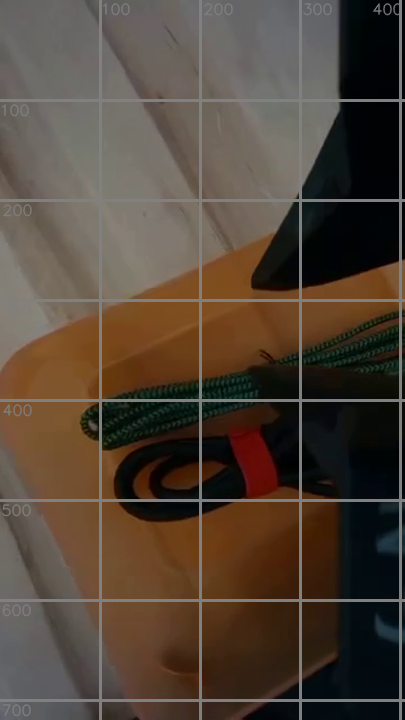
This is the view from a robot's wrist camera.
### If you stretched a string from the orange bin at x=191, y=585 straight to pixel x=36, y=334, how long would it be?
Approx. 14.0 centimeters

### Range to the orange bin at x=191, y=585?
Approx. 17.0 centimeters

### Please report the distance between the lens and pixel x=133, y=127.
Approx. 19.1 centimeters

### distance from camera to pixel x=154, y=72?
Approx. 19.6 centimeters

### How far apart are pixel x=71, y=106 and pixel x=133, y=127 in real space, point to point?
Approx. 3.4 centimeters

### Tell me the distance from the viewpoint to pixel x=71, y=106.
Approx. 18.9 centimeters

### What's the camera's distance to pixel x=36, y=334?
Approx. 17.6 centimeters

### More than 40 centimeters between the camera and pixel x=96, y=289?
No

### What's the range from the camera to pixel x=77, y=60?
Approx. 19.2 centimeters

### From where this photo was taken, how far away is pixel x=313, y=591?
Approx. 16.8 centimeters

